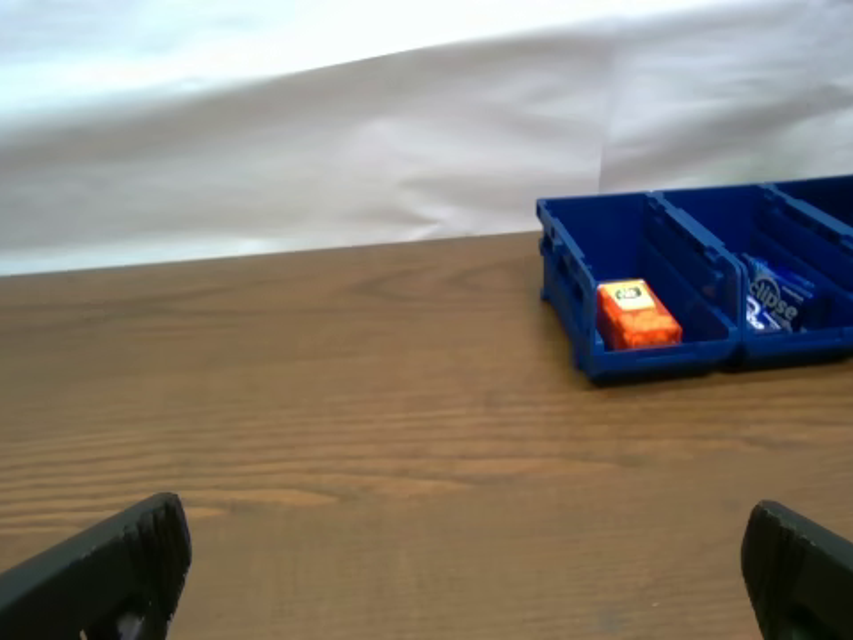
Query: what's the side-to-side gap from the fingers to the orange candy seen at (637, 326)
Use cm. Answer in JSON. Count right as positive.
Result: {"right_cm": 10.3}
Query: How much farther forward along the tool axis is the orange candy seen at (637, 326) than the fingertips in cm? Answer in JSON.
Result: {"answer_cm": 27.6}
